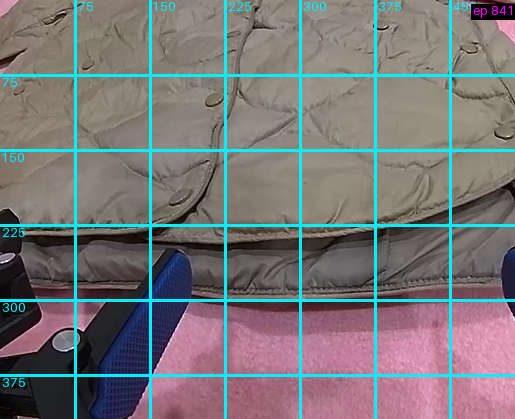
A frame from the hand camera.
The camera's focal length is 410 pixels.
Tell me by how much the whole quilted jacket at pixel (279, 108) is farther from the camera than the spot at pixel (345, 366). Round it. The extra depth of the whole quilted jacket at pixel (279, 108) over the spot at pixel (345, 366) is 3 in.
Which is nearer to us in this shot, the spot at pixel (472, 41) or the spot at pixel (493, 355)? Out of the spot at pixel (472, 41) and the spot at pixel (493, 355), closest to the camera is the spot at pixel (493, 355).
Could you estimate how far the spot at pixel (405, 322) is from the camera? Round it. The camera is separated from the spot at pixel (405, 322) by 7 in.
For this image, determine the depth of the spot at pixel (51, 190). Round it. The z-distance from the camera to the spot at pixel (51, 190) is 9 in.
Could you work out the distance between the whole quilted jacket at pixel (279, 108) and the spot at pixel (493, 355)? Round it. The distance from the whole quilted jacket at pixel (279, 108) to the spot at pixel (493, 355) is 7 in.
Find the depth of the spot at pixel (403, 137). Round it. The spot at pixel (403, 137) lies at roughly 9 in from the camera.
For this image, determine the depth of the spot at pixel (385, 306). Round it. The distance between the camera and the spot at pixel (385, 306) comes out to 8 in.
